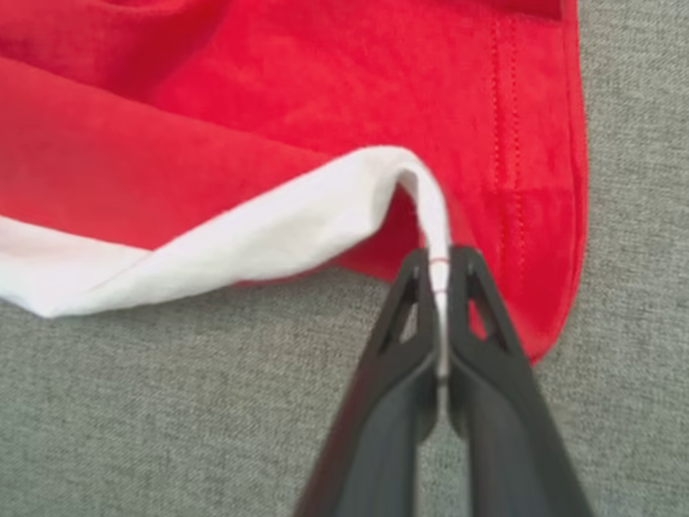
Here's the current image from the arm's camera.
Prompt: Give me the range from the camera to the surface at (221, 254).
Response: about 5.1 inches

Prompt: Any idea how far the surface at (81, 301) is from the surface at (221, 254)?
Response: about 1.4 inches

Prompt: Can you see whether the surface at (677, 143) or the surface at (52, 405) is farther from the camera?
Response: the surface at (52, 405)

Prompt: The surface at (677, 143) to the surface at (37, 351), how far?
Response: about 6.3 inches

Prompt: Is the surface at (178, 286) in excess of 2.2 inches from the lens?
Response: yes

Prompt: Find the distance between the surface at (81, 301) and the camera.
Response: about 5.6 inches

Prompt: Looking at this photo, what's the depth of the surface at (37, 351)?
Response: about 6.1 inches

Prompt: I'd like the distance from the camera to the surface at (286, 53).
Response: about 5.7 inches

